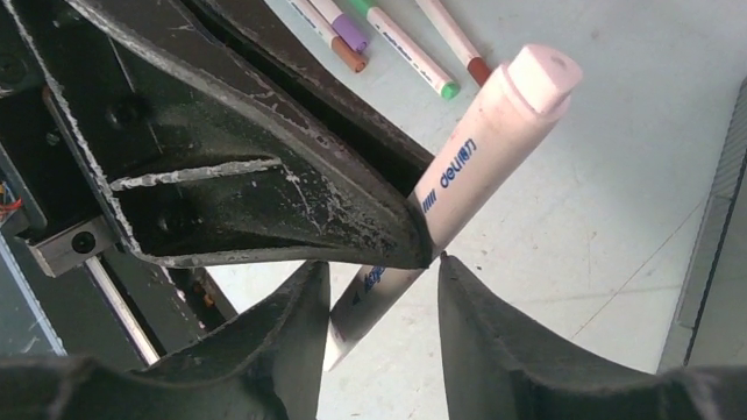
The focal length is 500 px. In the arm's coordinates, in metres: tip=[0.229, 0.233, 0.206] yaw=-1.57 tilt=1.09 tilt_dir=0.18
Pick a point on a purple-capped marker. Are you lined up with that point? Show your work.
Purple-capped marker: at (344, 27)
Going straight down, the gripper lands at: (382, 264)
Offset right in the picture ≈ -0.090 m
Offset up in the picture ≈ 0.186 m
Picture right, in the arm's axes = (cos(yaw), sin(yaw)) = (cos(-1.57), sin(-1.57)) = (0.001, -1.000)
Picture up, in the arm's axes = (-sin(yaw), cos(yaw)) = (1.000, 0.001)
Move = offset right × picture right + offset up × picture up = -0.090 × (0.001, -1.000) + 0.186 × (1.000, 0.001) = (0.186, 0.090) m
Target = tip + move = (0.229, 0.233) + (0.186, 0.090) = (0.415, 0.323) m
Distance to move = √(0.186² + 0.090²) = 0.207 m
Lined up (within 0.02 m)? 0.207 ≥ 0.02, so no
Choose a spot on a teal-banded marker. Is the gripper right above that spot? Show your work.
Teal-banded marker: at (378, 20)
Going straight down, the gripper lands at: (382, 264)
Offset right in the picture ≈ -0.064 m
Offset up in the picture ≈ 0.187 m
Picture right, in the arm's axes = (cos(yaw), sin(yaw)) = (cos(-1.57), sin(-1.57)) = (0.001, -1.000)
Picture up, in the arm's axes = (-sin(yaw), cos(yaw)) = (1.000, 0.001)
Move = offset right × picture right + offset up × picture up = -0.064 × (0.001, -1.000) + 0.187 × (1.000, 0.001) = (0.187, 0.064) m
Target = tip + move = (0.229, 0.233) + (0.187, 0.064) = (0.416, 0.297) m
Distance to move = √(0.187² + 0.064²) = 0.198 m
Lined up (within 0.02 m)? 0.198 ≥ 0.02, so no
